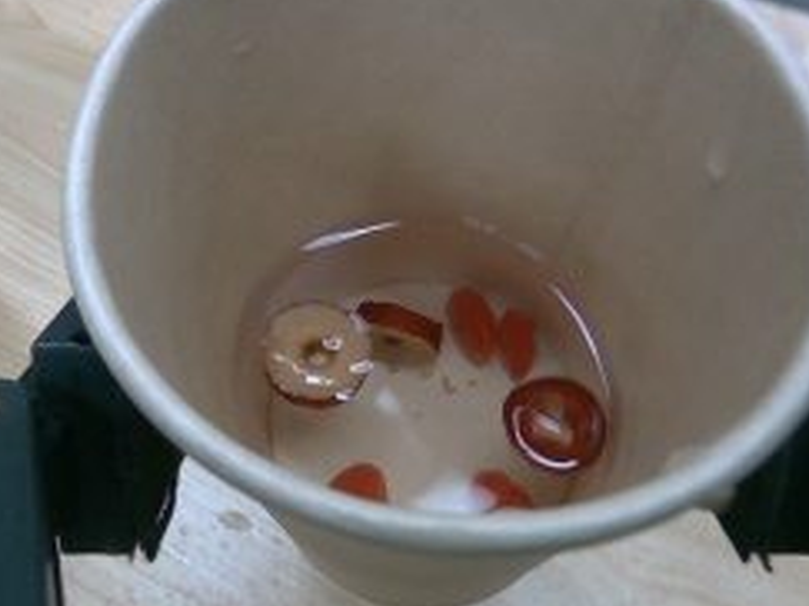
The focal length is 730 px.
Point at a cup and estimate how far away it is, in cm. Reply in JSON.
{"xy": [464, 74], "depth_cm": 11.8}
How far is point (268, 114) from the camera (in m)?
0.112
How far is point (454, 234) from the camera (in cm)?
15.6
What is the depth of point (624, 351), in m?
0.120
